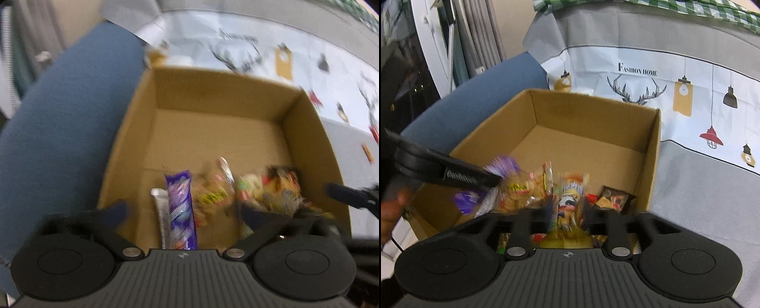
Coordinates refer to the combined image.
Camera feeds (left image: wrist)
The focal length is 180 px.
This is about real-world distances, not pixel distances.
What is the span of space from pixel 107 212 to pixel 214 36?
499 mm

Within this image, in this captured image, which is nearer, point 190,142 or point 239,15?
point 190,142

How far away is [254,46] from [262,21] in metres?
0.089

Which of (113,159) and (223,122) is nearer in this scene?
(113,159)

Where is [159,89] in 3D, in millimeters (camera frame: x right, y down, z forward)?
(-43, -120, 288)

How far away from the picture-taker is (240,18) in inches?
14.33

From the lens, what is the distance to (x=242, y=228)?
0.210 m

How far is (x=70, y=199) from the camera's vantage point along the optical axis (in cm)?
15.3

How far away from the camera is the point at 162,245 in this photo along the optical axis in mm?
199

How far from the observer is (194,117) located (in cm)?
32.2

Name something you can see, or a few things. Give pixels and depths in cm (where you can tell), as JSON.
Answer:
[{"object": "purple wrapper", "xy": [181, 208]}, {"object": "open cardboard box", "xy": [213, 99], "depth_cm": 29.9}, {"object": "box floor", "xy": [213, 137], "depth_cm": 30.1}, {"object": "blue cushioned armrest", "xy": [59, 114], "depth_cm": 17.4}]

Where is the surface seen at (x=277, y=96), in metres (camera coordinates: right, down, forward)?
(0.164, -0.109, 0.268)

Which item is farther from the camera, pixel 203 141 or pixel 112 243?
pixel 203 141

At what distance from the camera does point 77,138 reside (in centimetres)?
17.8

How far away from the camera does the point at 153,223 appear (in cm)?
22.5

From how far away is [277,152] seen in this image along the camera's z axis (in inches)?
11.37

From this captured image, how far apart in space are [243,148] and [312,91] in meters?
0.369

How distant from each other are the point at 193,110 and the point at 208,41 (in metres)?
0.256
